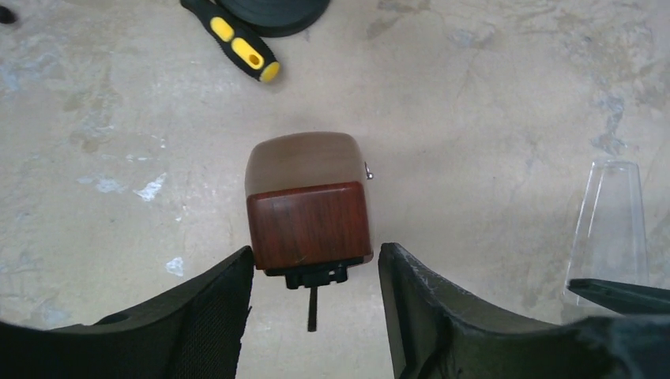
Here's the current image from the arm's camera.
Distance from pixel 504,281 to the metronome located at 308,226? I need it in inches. 10.9
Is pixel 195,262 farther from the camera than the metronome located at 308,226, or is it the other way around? pixel 195,262
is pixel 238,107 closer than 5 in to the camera No
